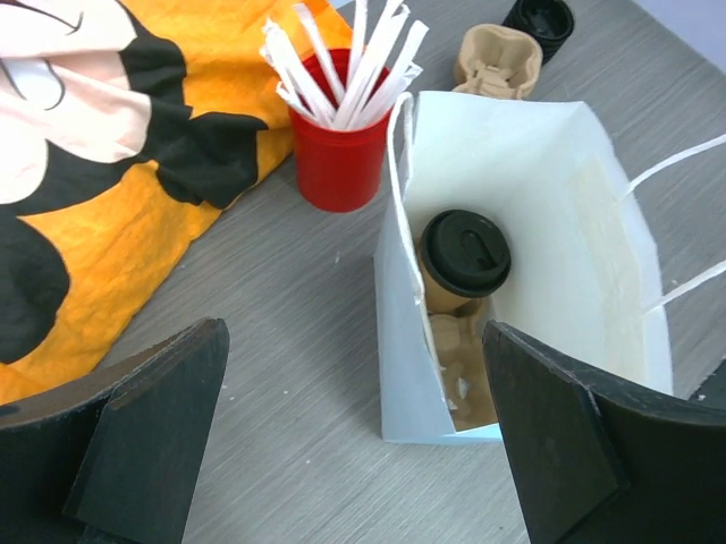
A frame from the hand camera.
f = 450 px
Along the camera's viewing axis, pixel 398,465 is 0.454 meters out.
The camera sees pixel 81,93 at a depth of 0.358 meters.
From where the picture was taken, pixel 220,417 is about 0.457 meters away.
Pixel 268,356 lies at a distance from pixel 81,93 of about 0.295 meters.
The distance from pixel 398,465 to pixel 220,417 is 0.189 meters.
